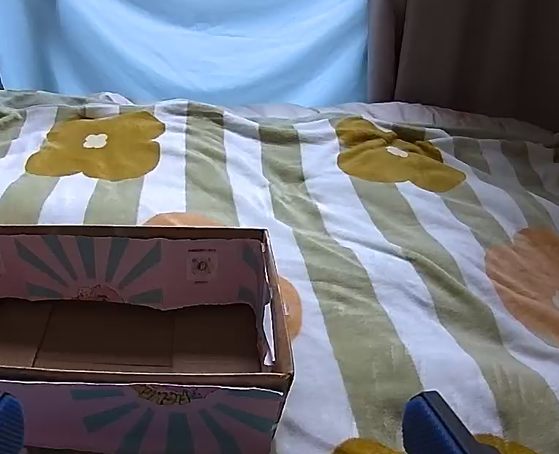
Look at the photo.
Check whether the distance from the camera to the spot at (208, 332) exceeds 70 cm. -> no
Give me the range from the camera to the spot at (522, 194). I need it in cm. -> 72.2 cm
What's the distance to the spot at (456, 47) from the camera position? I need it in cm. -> 102.9 cm
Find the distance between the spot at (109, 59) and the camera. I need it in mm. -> 1127 mm
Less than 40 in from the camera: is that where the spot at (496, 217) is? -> yes
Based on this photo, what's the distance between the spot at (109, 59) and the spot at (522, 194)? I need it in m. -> 1.061 m
